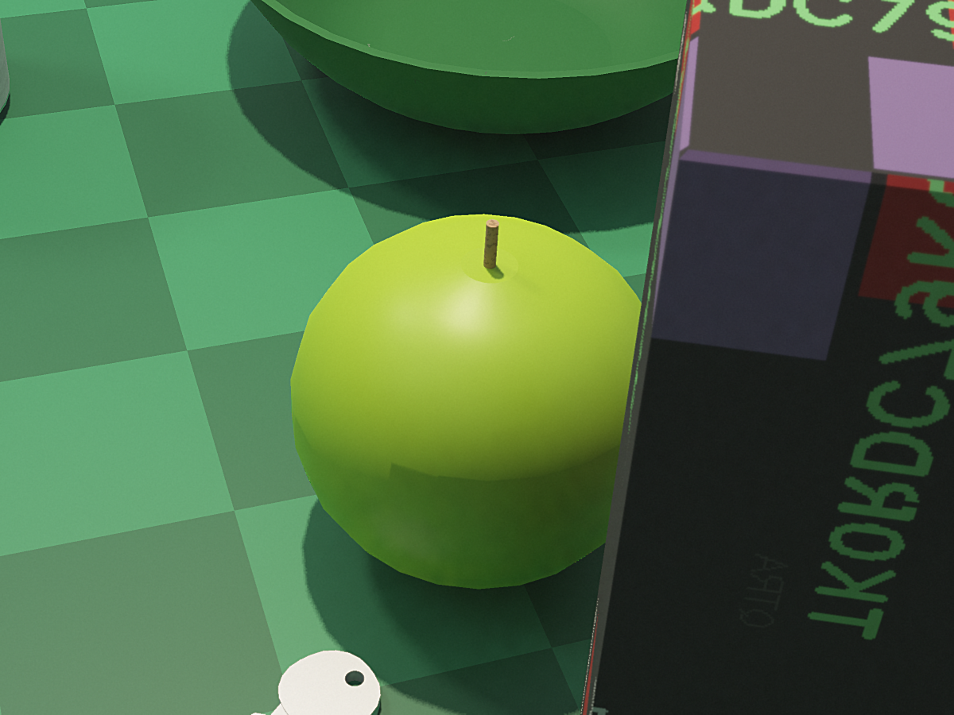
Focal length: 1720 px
Tell me the distance between the camera and point <680, 7>. (Unit: mm) No need to be exact. Leave out the unit.
528
which is nearer, point <735, 94> or point <18, 552>
point <735, 94>
Give me the depth of point <799, 61>. (Unit: mm) No need to be exact. Leave out the unit.
189
